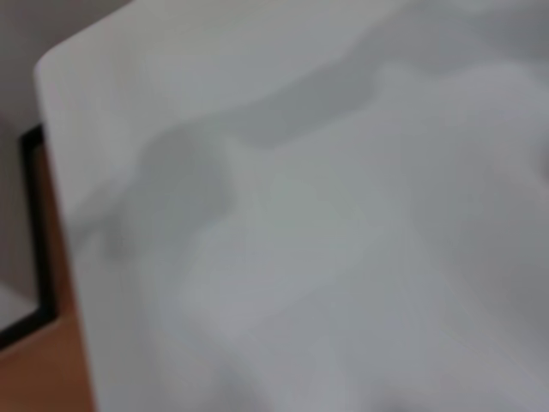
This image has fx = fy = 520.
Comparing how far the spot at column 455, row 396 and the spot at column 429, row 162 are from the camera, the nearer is the spot at column 455, row 396.
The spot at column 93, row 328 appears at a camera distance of 37.8 centimetres.
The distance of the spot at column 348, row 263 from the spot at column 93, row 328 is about 19.4 centimetres.
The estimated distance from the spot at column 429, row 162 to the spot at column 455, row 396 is 15.0 centimetres.
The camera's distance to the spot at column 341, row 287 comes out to 31.2 centimetres.
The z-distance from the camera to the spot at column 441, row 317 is 28.1 centimetres.
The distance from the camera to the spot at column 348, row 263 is 32.0 centimetres.
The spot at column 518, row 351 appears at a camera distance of 25.9 centimetres.
